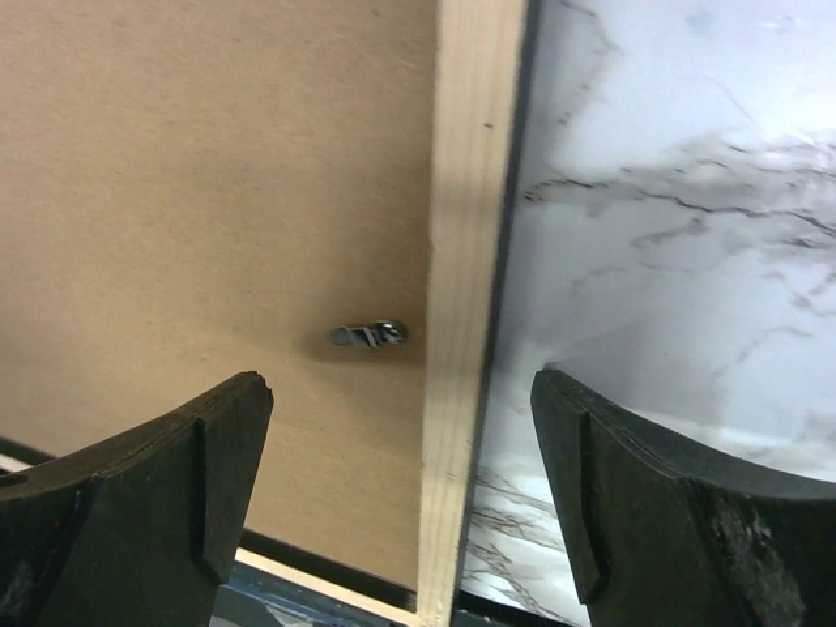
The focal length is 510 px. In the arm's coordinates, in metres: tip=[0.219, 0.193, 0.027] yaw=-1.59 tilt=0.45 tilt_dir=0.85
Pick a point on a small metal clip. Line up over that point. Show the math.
Small metal clip: at (384, 332)
Spot straight below the gripper: (413, 362)
Error right in the image ~ -0.008 m
Error up in the image ~ 0.010 m
Image right, in the arm's axes = (cos(yaw), sin(yaw)) = (cos(-1.59), sin(-1.59)) = (-0.019, -1.000)
Image up, in the arm's axes = (-sin(yaw), cos(yaw)) = (1.000, -0.019)
Move = error right * image right + error up * image up = -0.008 * (-0.019, -1.000) + 0.010 * (1.000, -0.019) = (0.010, 0.008) m
Goal = tip + move = (0.219, 0.193) + (0.010, 0.008) = (0.229, 0.201) m
Distance to move = sqrt(0.010**2 + 0.008**2) = 0.013 m
Lined up before the move (within 0.02 m)? 0.013 < 0.02, so yes
